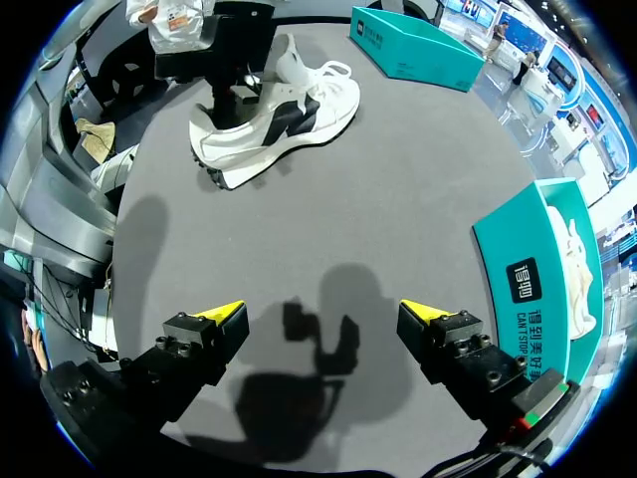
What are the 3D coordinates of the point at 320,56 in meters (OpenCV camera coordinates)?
(-0.006, -0.490, 0.447)

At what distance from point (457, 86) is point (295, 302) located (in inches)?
27.29

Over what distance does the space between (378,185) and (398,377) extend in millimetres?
262

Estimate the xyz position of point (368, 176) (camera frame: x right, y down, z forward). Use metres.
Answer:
(0.066, -0.077, 0.296)

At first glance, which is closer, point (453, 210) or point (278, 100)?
point (278, 100)

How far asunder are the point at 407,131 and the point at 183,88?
0.592 m

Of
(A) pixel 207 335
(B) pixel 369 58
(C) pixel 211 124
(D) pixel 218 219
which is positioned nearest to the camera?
(A) pixel 207 335

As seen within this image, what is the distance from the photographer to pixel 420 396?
187mm

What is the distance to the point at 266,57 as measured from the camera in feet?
0.518

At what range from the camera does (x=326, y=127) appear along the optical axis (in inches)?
11.65

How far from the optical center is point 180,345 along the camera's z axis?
0.186 feet

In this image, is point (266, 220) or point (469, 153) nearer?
point (266, 220)

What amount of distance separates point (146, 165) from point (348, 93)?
0.404 metres

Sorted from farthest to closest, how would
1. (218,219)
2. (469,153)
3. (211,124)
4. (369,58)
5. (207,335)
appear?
(369,58), (469,153), (218,219), (211,124), (207,335)

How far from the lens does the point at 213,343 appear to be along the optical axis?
66 mm

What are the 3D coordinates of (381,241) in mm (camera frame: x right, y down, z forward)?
(75, 15, 261)

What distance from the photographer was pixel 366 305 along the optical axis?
233 millimetres

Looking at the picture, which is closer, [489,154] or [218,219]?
[218,219]

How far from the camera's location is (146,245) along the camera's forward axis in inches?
9.54

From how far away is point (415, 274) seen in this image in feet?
0.811

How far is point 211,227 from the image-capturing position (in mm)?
259

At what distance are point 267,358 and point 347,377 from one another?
0.096 meters

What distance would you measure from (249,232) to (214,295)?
0.093 metres
